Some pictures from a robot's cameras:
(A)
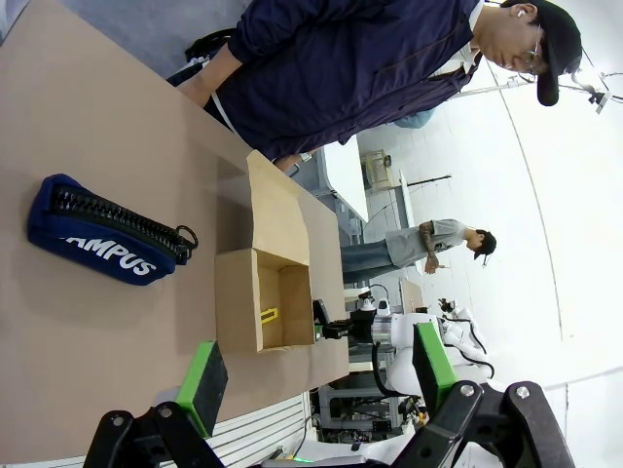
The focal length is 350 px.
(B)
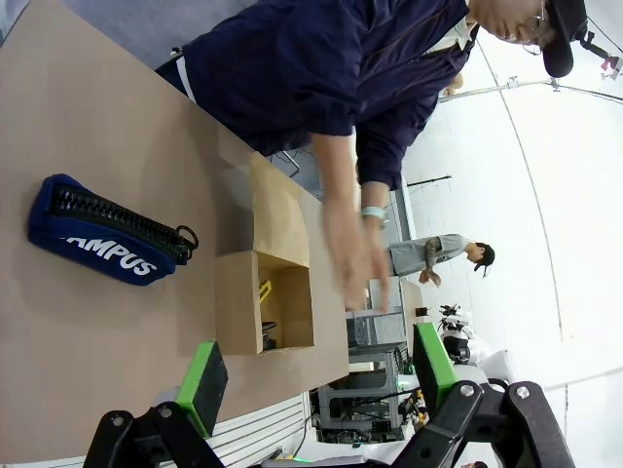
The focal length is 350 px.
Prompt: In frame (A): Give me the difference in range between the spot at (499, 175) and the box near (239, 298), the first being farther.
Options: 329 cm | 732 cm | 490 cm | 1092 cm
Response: 329 cm

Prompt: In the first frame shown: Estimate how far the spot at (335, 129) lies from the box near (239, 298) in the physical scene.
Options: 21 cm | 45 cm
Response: 45 cm

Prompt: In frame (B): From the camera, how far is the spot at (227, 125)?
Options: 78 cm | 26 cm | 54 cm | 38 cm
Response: 78 cm

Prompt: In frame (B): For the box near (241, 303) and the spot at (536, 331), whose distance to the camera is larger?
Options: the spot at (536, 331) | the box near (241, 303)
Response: the spot at (536, 331)

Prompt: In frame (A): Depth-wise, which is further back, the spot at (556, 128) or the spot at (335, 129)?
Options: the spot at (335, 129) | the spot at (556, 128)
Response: the spot at (556, 128)

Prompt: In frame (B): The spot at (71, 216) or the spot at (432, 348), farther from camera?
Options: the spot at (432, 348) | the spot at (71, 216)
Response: the spot at (71, 216)

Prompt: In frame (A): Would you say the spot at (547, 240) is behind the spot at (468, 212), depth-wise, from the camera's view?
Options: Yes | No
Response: No

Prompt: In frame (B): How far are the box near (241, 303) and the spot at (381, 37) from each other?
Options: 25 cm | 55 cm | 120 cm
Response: 55 cm

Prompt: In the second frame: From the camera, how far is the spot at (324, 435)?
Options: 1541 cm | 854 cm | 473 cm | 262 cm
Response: 262 cm

